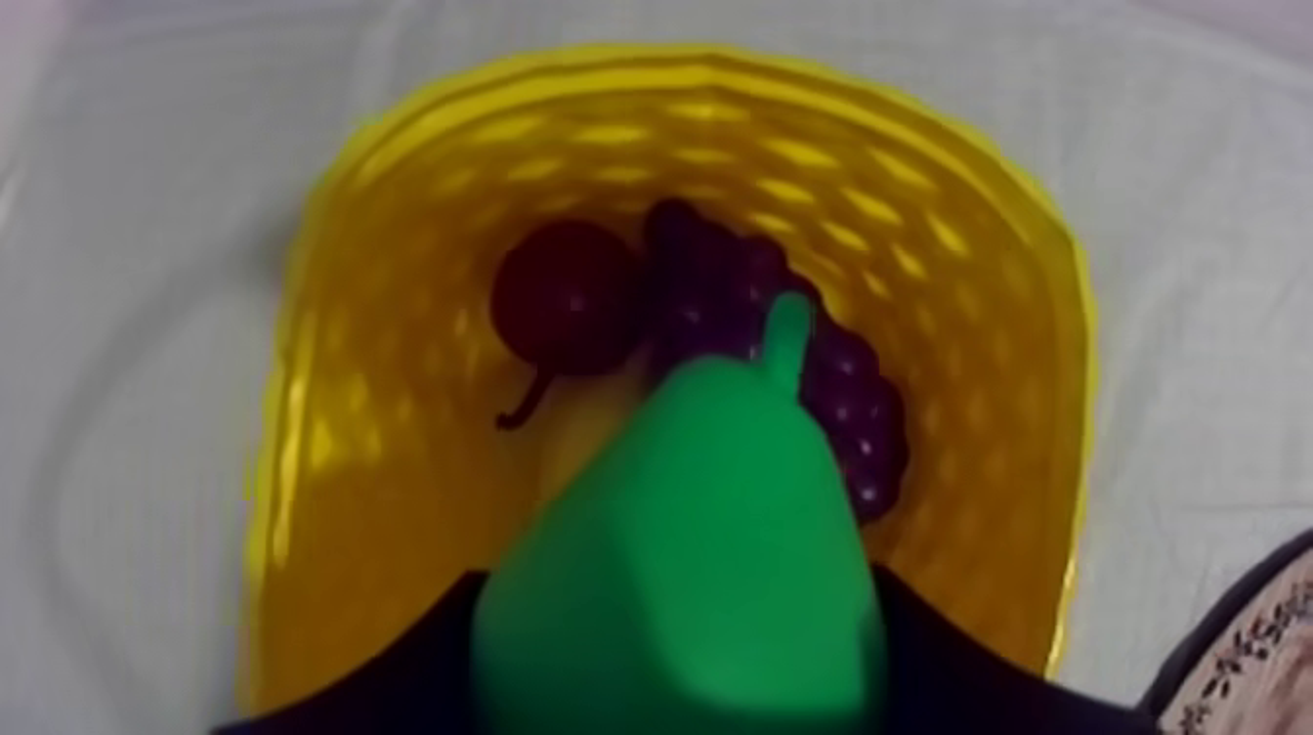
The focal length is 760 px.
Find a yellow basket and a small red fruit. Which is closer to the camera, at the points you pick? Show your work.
Yellow basket: pixel (391, 235), depth ≈ 20.6 cm
Small red fruit: pixel (563, 294), depth ≈ 24.0 cm
Comparison: 20.6 < 24.0
Closer to the camera: yellow basket
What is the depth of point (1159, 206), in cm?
28.8
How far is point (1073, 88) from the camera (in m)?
0.292
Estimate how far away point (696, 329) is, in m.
0.239
